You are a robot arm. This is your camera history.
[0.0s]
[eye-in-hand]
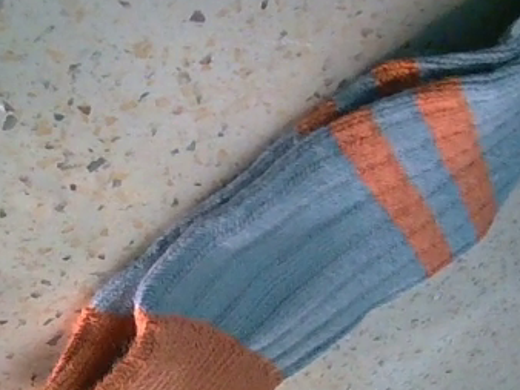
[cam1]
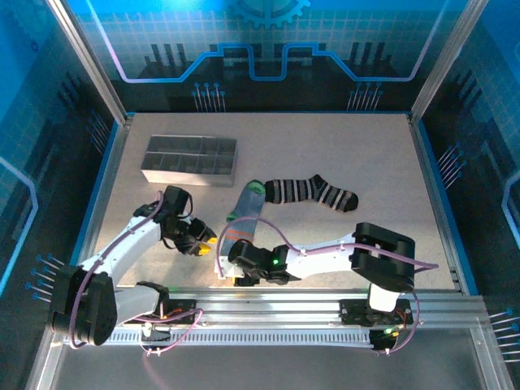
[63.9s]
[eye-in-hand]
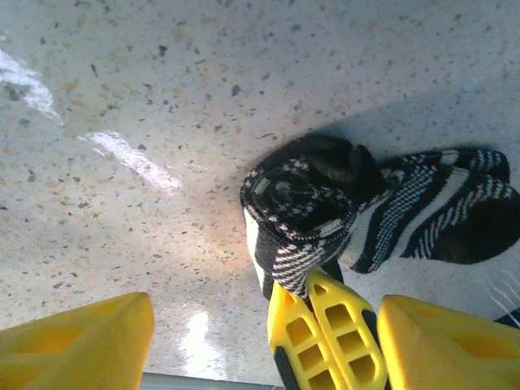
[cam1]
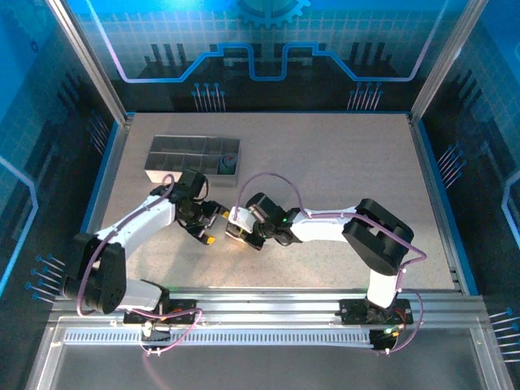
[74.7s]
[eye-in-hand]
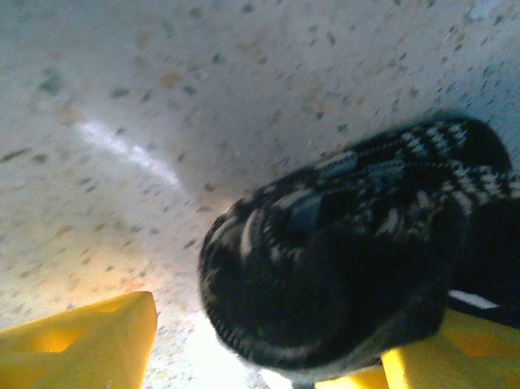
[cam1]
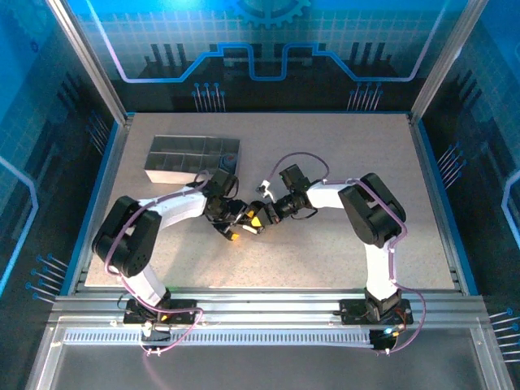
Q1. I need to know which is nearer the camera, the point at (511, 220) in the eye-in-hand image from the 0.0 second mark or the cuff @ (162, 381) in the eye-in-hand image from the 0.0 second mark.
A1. The nearer one is the cuff @ (162, 381) in the eye-in-hand image from the 0.0 second mark.

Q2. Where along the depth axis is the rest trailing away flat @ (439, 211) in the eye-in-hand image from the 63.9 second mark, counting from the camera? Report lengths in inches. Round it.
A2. About 8 in.

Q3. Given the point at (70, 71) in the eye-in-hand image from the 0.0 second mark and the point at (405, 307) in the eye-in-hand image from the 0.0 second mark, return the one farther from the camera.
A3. That would be the point at (405, 307) in the eye-in-hand image from the 0.0 second mark.

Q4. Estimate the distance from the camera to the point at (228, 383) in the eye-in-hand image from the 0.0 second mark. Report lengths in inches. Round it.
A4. 7 in or so.

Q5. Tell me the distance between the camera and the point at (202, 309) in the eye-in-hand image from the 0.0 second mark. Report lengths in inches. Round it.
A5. The camera is 6 in from the point at (202, 309) in the eye-in-hand image from the 0.0 second mark.

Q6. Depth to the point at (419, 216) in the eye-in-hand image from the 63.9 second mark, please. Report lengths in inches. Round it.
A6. The camera is 8 in from the point at (419, 216) in the eye-in-hand image from the 63.9 second mark.

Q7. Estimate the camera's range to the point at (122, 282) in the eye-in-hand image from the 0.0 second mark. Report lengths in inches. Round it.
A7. Looks like 6 in.

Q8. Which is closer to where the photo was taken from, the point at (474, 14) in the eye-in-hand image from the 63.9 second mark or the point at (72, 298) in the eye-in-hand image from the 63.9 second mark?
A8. The point at (474, 14) in the eye-in-hand image from the 63.9 second mark is in front.

